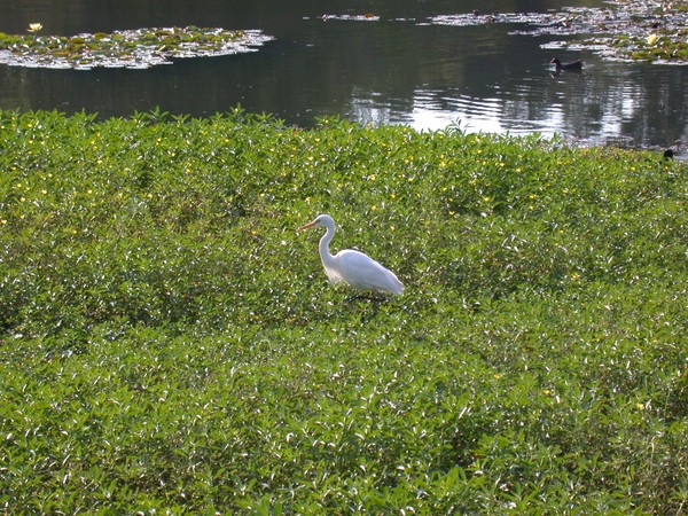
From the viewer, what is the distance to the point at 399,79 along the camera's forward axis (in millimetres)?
37469

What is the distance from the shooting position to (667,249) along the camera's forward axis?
14.8 m

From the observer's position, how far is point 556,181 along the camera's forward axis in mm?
18031

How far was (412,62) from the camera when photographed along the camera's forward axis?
1578 inches

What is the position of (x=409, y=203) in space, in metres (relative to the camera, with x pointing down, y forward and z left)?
(-0.48, 16.77, -0.58)

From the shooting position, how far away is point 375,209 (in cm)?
1605

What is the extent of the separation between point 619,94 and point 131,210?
63.7 feet

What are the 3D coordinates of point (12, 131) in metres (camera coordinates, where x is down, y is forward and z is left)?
(-1.34, 20.25, 3.50)

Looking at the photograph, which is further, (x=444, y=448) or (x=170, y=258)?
(x=170, y=258)

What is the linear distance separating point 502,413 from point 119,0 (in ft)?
159

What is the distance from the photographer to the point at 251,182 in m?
18.0

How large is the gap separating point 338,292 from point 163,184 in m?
3.76

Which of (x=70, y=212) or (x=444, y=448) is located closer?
(x=444, y=448)

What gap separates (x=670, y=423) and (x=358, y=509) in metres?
2.59

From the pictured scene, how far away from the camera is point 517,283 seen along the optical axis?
1387 cm

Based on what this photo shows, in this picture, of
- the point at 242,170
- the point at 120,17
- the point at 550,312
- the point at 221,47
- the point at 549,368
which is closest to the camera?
the point at 549,368

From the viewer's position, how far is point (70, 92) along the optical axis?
34.3 metres

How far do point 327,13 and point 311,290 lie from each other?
40.1 m

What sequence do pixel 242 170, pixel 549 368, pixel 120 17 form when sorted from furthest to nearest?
pixel 120 17 → pixel 242 170 → pixel 549 368

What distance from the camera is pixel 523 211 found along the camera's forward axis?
16.5m

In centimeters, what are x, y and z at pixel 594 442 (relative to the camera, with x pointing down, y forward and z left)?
(85, 884, -115)

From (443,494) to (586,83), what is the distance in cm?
2891

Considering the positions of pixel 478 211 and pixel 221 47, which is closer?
pixel 478 211
